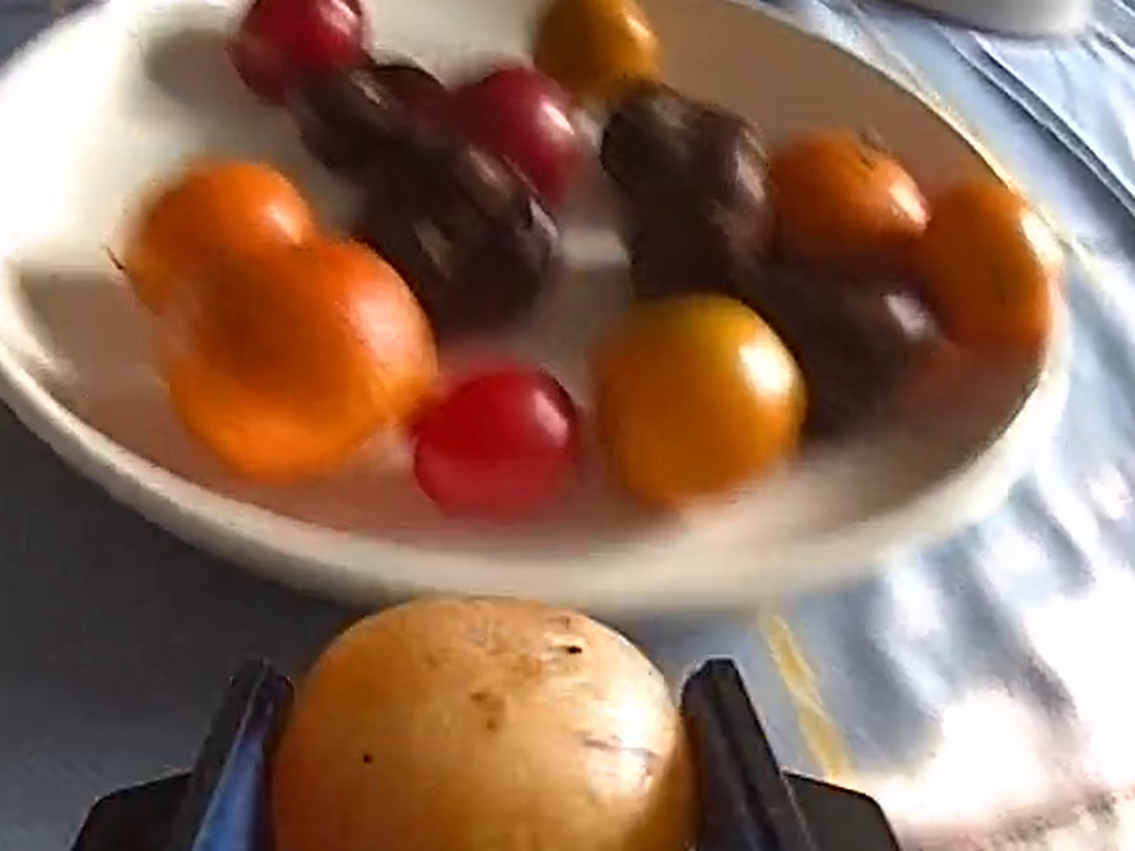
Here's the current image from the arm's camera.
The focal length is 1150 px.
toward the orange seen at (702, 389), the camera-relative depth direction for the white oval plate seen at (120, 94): closer
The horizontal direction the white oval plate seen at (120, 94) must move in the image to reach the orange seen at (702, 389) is right.
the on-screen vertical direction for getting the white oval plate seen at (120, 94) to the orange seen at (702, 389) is down
